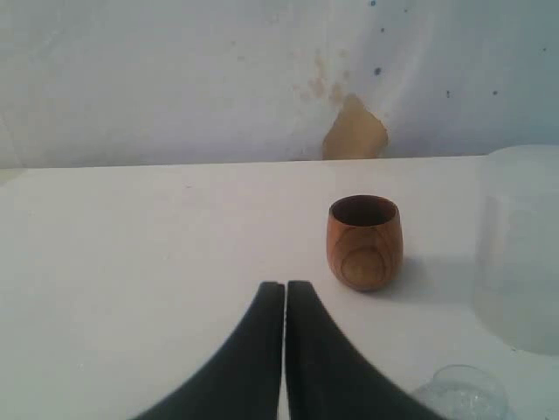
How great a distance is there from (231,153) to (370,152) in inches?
10.46

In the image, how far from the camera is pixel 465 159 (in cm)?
70.8

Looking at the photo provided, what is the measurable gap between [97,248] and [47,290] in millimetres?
81

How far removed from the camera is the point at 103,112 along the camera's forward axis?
32.46 inches

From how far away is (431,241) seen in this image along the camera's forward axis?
50.0 cm

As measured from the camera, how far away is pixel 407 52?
2.351 ft

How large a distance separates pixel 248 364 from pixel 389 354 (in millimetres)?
316

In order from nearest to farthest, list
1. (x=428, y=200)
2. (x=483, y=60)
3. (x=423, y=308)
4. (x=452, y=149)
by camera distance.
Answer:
(x=423, y=308) → (x=428, y=200) → (x=483, y=60) → (x=452, y=149)

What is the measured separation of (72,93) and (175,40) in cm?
23.1

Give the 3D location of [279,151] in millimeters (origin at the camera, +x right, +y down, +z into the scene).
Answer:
(3, -75, 828)

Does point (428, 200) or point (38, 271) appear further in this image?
point (428, 200)

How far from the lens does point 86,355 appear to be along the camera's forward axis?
0.384 meters

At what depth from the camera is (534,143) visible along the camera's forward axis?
0.753 meters

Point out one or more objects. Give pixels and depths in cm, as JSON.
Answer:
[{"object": "wooden cup", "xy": [364, 242], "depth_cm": 39.5}]

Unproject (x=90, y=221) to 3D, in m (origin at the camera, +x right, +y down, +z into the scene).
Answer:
(-0.266, 0.044, 0.615)

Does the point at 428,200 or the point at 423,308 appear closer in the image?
the point at 423,308

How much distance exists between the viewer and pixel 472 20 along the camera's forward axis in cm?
67.9

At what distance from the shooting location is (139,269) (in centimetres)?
49.9
